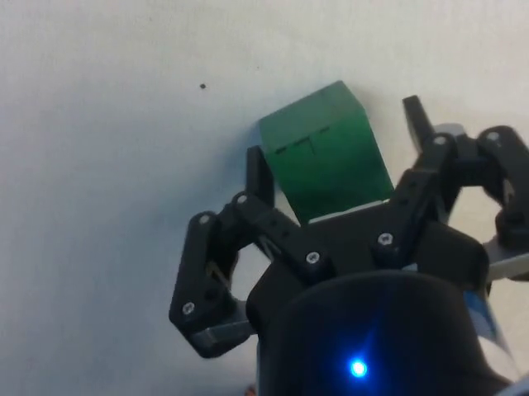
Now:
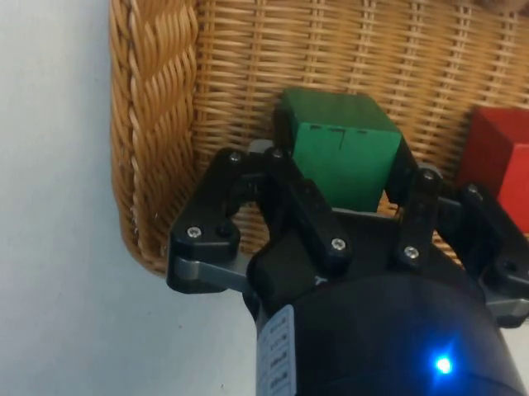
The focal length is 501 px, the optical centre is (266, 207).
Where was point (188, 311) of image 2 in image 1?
out of view
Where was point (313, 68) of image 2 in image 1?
out of view
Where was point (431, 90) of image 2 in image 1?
out of view
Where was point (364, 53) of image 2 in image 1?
out of view
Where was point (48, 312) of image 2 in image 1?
out of view
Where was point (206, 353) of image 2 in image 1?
out of view
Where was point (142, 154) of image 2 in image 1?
out of view
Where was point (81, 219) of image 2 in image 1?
out of view
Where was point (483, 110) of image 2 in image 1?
out of view
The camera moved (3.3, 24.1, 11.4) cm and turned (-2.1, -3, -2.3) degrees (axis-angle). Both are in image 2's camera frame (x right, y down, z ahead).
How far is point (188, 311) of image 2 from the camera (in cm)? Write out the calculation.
Same point in image 1: out of view, so can't triangulate
Depth: about 37.1 cm
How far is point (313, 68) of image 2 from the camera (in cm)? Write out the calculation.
Same point in image 1: out of view, so can't triangulate
Depth: about 26.7 cm
